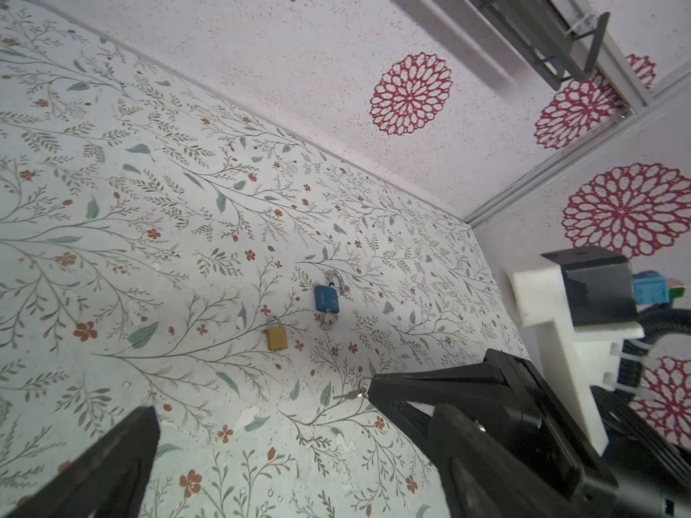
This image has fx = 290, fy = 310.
**Question:** For this image, is the camera closer to the small brass padlock at (276, 336) or not, when compared with the blue padlock at (326, 299)?
**Answer:** yes

**Question:** Answer this for the image: the surface at (57, 33) closer to the camera than the surface at (625, 164)?
**Answer:** yes

**Question:** If I'm looking through this camera, how far away is the surface at (74, 255)?
**Answer:** Estimated at 10.1 in.

**Question:** What's the 3D distance the surface at (57, 33) to the surface at (248, 232)?
**Answer:** Straight line: 16.0 in.

**Question:** What's the camera's distance to the surface at (258, 227)?
**Answer:** 17.1 in from the camera.

**Question:** The surface at (365, 354) or the surface at (47, 203): which one is farther away from the camera?
**Answer:** The surface at (365, 354) is the farther one.

